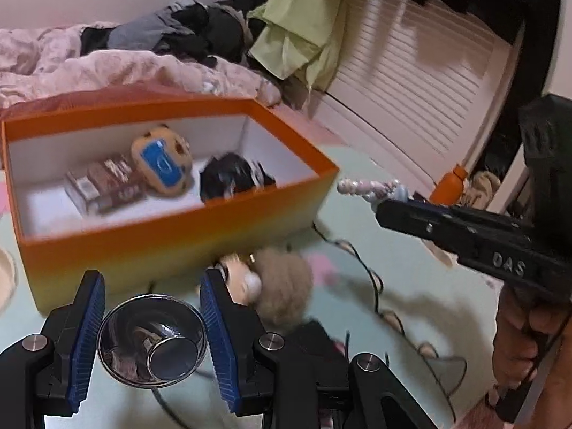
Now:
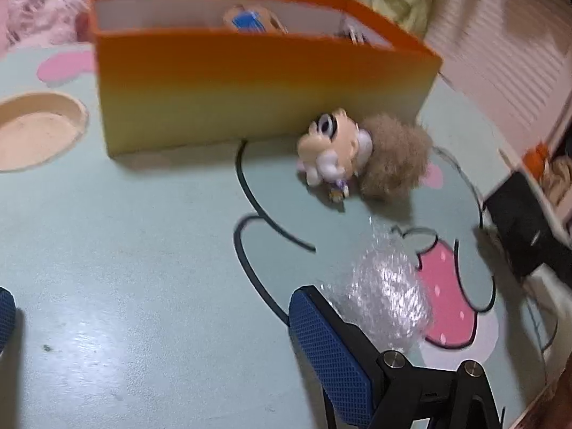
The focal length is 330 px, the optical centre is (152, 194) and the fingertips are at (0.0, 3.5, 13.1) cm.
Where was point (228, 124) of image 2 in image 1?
[137, 277]
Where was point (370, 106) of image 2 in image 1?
[265, 232]
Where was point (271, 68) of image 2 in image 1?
[170, 241]
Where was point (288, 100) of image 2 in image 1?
[188, 251]
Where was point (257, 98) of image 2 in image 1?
[160, 259]
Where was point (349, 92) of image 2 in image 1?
[246, 228]
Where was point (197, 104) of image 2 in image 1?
[109, 274]
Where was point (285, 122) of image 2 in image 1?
[187, 264]
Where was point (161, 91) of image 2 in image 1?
[77, 274]
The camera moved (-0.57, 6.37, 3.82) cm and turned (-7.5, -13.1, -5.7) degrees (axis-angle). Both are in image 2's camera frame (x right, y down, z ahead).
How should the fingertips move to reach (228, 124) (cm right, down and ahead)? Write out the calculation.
Match in image 1: (137, 277)
Lens distortion: small
With the camera's turn undone = (137, 277) rotated by (7.5, 13.1, 5.7) degrees = (207, 235)
Parallax in y = 235 - 124 = 111 px
Pixels from centre = 235 - 194 = 41 px
Depth = (focal length * move down - pixels from centre * move ahead) / parallax = (330 * 6.37 - 41 * 3.82) / 111 = (2102.1 - 156.62) / 111 = 1945.48 / 111 = 17.5 cm
Right of the camera: about 4.2 cm
Down from the camera: about -3.9 cm
From the fingertips = (right, down, depth) - fingertips = (4.2, -3.9, 17.5) - (0.0, 3.5, 13.1) = (4.2, -7.4, 4.4) cm
Between the fingers? no
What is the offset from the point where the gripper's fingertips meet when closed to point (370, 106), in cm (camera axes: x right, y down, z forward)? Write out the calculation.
Match in image 1: (265, 232)
Lens distortion: too large to triangulate
Estimated depth: about 17.1 cm
Right of the camera: about 13.8 cm
Down from the camera: about -5.6 cm
From the fingertips = (right, down, depth) - fingertips = (13.8, -5.6, 17.1) - (0.0, 3.5, 13.1) = (13.8, -9.1, 4.0) cm
Between the fingers? no
